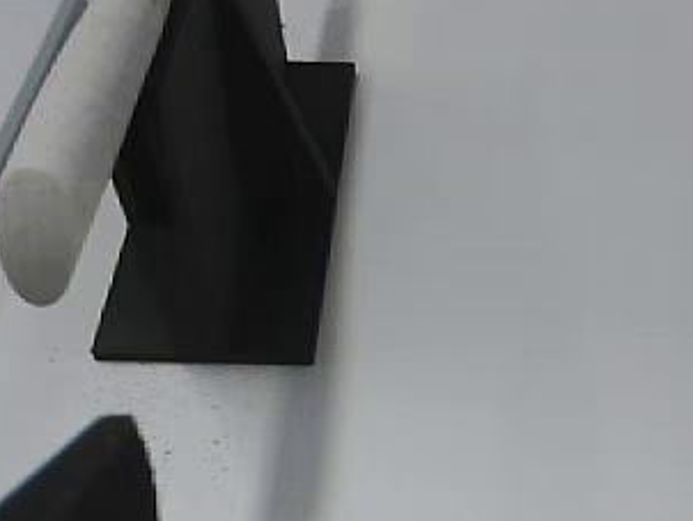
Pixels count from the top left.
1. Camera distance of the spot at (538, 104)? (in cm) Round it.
Approx. 48 cm.
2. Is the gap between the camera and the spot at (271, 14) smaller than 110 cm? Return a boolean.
True
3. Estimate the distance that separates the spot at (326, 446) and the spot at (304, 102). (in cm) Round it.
Approx. 17 cm.
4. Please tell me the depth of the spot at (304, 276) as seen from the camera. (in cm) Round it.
Approx. 43 cm.
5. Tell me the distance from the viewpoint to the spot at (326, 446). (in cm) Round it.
Approx. 38 cm.
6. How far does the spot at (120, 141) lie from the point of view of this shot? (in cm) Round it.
Approx. 30 cm.
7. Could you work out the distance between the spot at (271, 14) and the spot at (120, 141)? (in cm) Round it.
Approx. 19 cm.
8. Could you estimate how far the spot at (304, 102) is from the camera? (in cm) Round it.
Approx. 49 cm.
